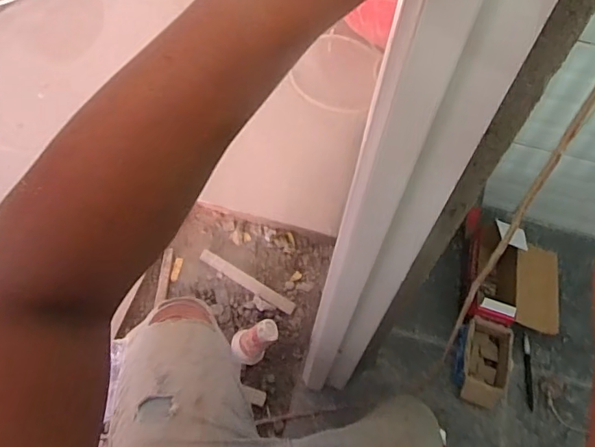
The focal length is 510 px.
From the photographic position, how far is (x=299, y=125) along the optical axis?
1350 millimetres

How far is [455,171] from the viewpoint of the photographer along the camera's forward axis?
0.397 meters

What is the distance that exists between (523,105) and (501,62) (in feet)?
0.263

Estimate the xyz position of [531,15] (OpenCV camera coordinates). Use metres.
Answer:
(0.130, -0.115, 0.283)

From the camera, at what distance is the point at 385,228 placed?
0.462 metres

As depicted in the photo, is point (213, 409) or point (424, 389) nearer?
point (213, 409)

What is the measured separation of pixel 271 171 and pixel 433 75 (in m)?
1.063

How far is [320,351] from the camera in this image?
2.525ft

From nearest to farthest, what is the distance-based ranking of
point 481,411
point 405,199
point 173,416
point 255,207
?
point 405,199
point 173,416
point 481,411
point 255,207

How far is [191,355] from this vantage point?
0.678 m

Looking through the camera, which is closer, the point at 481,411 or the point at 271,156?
the point at 481,411

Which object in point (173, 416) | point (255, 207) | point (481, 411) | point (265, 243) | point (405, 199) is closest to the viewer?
point (405, 199)

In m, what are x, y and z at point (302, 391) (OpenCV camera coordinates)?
(0.009, 0.306, 0.928)

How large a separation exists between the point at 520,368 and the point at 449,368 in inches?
5.54

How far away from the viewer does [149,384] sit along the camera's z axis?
25.19 inches

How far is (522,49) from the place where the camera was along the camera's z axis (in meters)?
0.301

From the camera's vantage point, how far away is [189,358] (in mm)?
672

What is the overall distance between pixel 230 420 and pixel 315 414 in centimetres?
31.2

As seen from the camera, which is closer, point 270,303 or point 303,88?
point 270,303

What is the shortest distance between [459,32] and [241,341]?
0.767m

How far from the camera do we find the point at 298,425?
91.2 cm

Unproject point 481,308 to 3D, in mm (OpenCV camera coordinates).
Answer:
(347, 161, 959)

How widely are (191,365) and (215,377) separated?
3.8 cm
